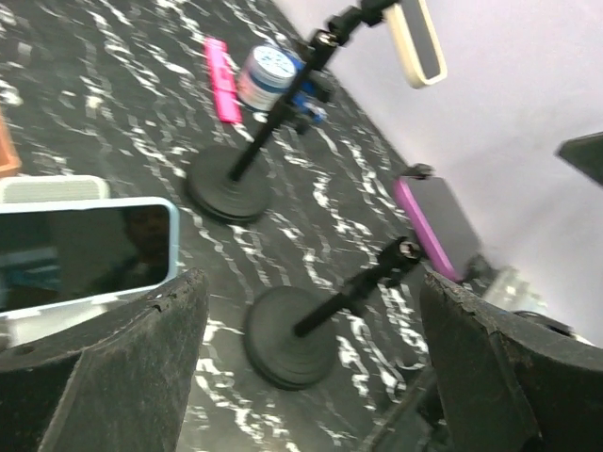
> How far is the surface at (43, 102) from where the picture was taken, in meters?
0.452
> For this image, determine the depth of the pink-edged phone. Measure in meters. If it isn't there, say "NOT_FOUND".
0.244
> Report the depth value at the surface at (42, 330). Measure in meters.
0.331
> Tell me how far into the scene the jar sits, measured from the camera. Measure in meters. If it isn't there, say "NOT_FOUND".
0.567
